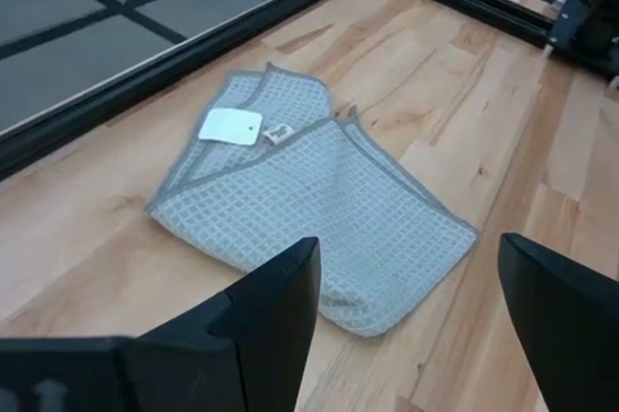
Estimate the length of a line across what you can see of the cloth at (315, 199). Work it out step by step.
Real size ≈ 21.4 cm
Opposite edges: (223, 143), (442, 276)
Size in the image = √((442 − 223)² + (276 − 143)²) = 256 px
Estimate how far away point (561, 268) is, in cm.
8.3
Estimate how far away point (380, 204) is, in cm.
36.3
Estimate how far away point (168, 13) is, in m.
2.069
